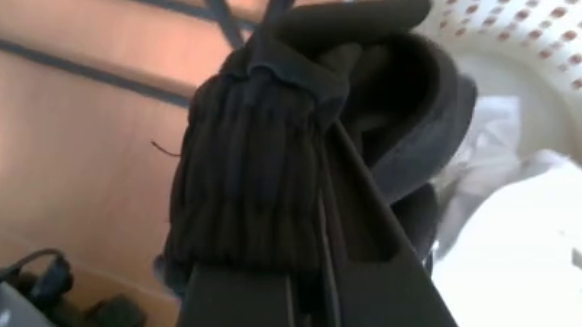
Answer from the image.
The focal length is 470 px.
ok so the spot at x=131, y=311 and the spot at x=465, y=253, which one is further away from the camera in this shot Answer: The spot at x=131, y=311
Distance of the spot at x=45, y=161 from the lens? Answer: 84.8 cm
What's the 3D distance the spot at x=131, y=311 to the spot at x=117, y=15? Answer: 54.3 cm
